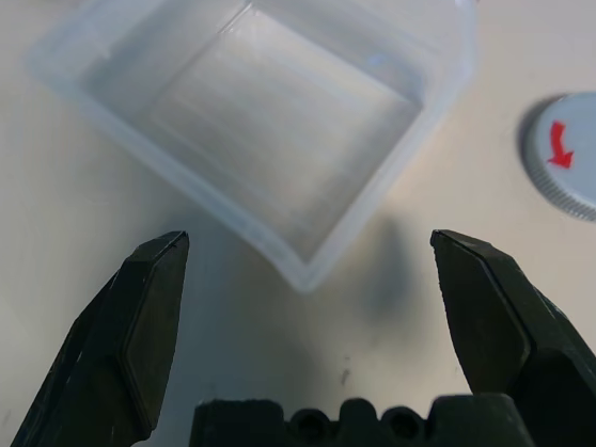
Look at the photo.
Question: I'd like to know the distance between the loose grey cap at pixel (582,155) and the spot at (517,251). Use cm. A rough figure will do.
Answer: It's about 4 centimetres.

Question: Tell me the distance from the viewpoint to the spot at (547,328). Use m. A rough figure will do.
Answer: Depth: 0.08 metres.

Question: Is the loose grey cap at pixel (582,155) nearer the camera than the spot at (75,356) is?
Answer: No

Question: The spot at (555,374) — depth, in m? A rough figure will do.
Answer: The spot at (555,374) sits about 0.08 metres away.

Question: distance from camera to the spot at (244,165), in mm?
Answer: It's roughly 160 millimetres from the lens.

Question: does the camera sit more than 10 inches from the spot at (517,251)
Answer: No

